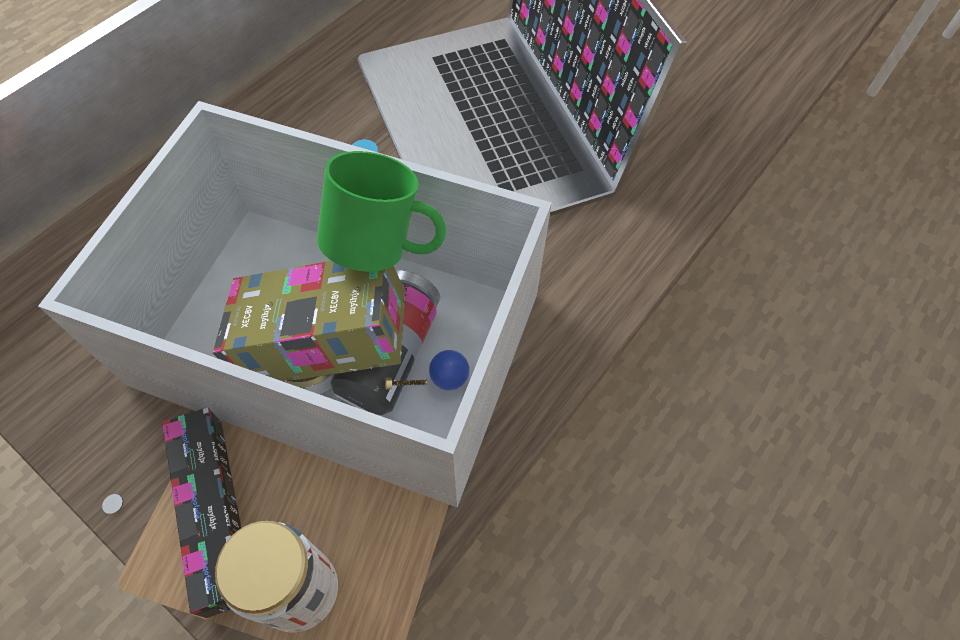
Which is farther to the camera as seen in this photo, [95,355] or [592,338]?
[592,338]

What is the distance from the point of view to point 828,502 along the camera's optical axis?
1355mm

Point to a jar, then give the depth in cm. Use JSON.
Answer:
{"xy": [276, 577], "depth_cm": 51.1}

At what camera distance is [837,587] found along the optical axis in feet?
4.19

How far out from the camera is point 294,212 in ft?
2.65

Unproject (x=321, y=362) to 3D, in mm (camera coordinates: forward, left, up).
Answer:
(646, 150, -40)

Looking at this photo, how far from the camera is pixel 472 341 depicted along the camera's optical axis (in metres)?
0.76

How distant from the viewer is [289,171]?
73.8 centimetres

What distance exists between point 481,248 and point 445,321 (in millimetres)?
96

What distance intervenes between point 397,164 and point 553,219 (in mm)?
266

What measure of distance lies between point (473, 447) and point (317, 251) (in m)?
0.32

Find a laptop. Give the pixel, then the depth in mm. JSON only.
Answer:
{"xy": [531, 96], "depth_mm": 930}

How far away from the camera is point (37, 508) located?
133.4 cm

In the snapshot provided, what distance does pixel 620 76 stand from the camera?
780 millimetres

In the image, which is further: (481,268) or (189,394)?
(481,268)

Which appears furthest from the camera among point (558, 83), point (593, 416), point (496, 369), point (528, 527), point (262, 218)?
point (593, 416)

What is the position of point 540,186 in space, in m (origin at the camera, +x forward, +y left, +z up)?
(0.856, -0.076, 0.167)

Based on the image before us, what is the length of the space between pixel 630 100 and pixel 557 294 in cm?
23.4

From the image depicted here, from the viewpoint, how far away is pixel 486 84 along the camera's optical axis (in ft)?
3.08
